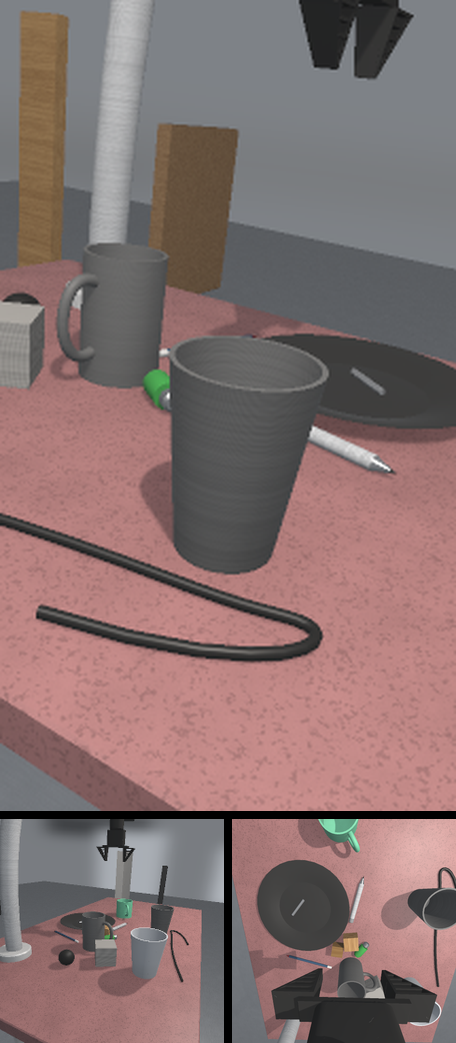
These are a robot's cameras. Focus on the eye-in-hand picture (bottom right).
The planar move that aligns the end effector with the cup at (x=438, y=906) is 0.214 meters to the right and 0.034 meters up.
The planar move that aligns the end effector with the marker at (x=356, y=900) is 0.020 meters to the right and 0.043 meters up.
The planar move that aligns the end effector with the driver bit at (x=298, y=907) is 0.133 meters to the left and 0.025 meters up.
The planar move that aligns the end effector with the plate at (x=316, y=910) is 0.087 meters to the left and 0.017 meters up.
The straight-line distance between the gripper tips and the mug at (x=353, y=974) is 0.221 meters.
